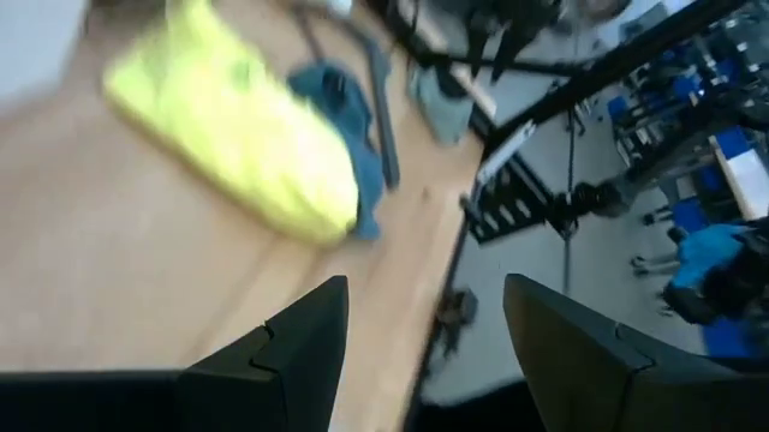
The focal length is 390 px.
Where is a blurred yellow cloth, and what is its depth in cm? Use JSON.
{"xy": [234, 149], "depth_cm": 37.7}
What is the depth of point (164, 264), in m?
0.336
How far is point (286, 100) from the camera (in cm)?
41.5
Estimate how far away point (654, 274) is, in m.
4.452
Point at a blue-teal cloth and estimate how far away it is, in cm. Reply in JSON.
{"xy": [338, 101], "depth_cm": 50.7}
